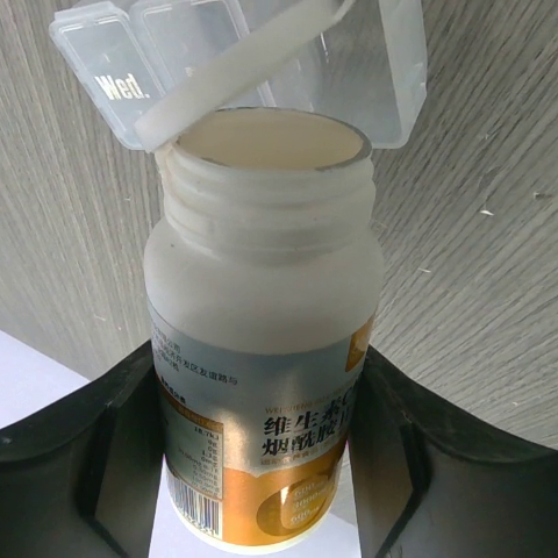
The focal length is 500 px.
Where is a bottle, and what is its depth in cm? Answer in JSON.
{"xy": [262, 252], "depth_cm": 8.4}
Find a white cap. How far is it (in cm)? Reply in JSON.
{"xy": [265, 49], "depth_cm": 7.0}
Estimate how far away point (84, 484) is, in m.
0.068
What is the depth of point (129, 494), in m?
0.092
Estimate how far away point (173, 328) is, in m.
0.093
